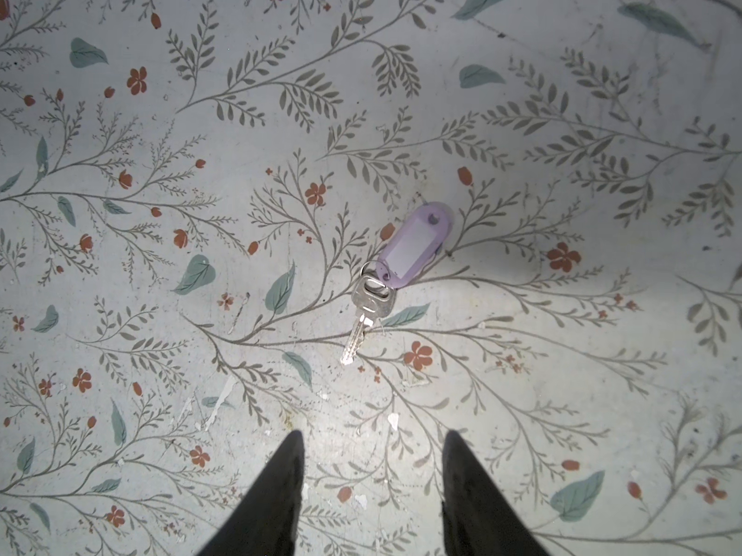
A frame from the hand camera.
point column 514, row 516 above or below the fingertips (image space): below
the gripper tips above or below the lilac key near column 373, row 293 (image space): below
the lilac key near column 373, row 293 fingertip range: 93 mm
